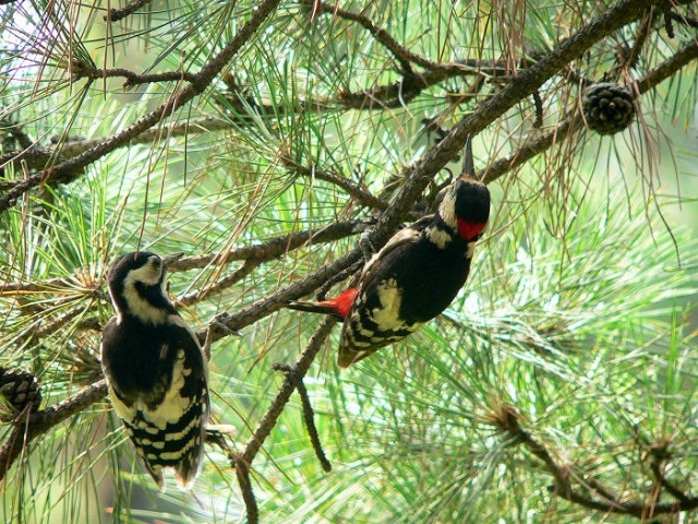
What distance is the black and white woodpecker at (154, 369) from the camera at? Report lengths in centimeters. A rough figure will do.

112

What distance is the pine cone at (608, 107) from the camera at? Report lengths in centimeters. A rough figure will do.

102

What distance is the point at (146, 334) from the camera at? Report lengths in centimeters. A rough figure will do.

110

What distance is the point at (433, 262) from the camera at? Report lengths in centimeters. A rough figure will do.

108

What distance is the point at (135, 268) from the camera at? Report lengths in centimeters. A rough figure will do.

101

What distance is the point at (460, 268) from the camera at? Report lengths in centimeters. A rough figure will do.

109

